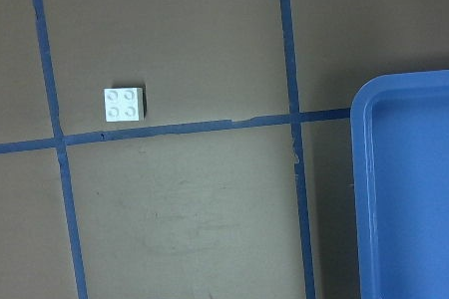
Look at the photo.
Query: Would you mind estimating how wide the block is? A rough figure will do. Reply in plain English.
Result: I'd estimate 0.04 metres.
